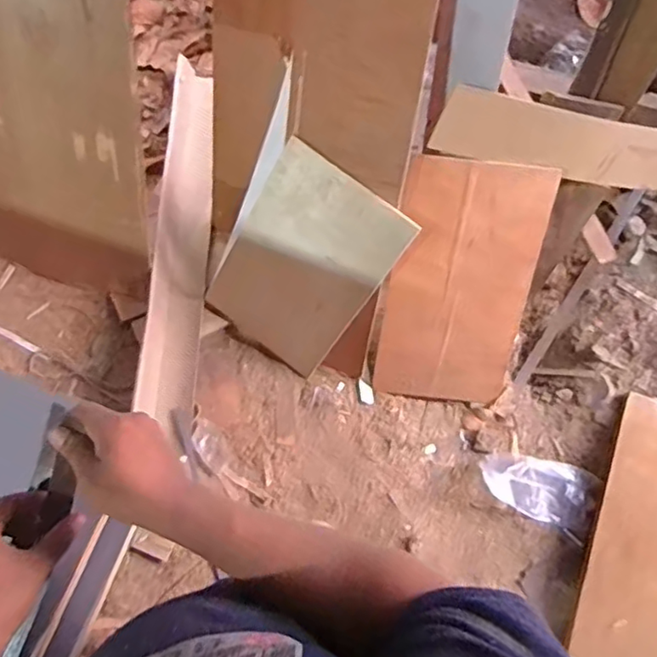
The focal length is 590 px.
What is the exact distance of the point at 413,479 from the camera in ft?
5.189

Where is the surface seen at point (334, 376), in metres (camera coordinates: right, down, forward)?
(0.016, 0.134, 1.633)

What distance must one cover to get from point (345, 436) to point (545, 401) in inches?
22.29

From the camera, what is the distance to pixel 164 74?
1.933 meters

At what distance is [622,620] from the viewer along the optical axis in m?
1.458

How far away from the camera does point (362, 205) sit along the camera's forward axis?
135.1 centimetres

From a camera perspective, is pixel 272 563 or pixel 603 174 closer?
pixel 272 563

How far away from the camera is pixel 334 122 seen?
1303 millimetres

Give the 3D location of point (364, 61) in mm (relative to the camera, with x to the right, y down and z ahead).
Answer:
(72, -546, 1230)

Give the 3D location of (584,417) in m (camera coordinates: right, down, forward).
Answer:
(0.698, 0.244, 1.643)

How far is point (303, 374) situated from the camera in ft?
5.302

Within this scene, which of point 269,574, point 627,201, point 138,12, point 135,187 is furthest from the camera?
point 138,12

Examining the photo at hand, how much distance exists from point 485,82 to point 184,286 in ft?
3.012

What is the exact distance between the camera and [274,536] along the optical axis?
48.2cm

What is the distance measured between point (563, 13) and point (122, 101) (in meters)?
1.416

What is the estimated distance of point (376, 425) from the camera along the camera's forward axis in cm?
161.1

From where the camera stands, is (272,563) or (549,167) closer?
(272,563)

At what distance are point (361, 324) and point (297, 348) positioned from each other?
181 millimetres

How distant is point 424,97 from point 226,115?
0.543 m

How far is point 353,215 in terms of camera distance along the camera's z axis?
4.463 ft

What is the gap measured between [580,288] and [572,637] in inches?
36.02

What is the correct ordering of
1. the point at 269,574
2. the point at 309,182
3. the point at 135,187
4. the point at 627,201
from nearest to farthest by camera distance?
the point at 269,574 < the point at 309,182 < the point at 135,187 < the point at 627,201
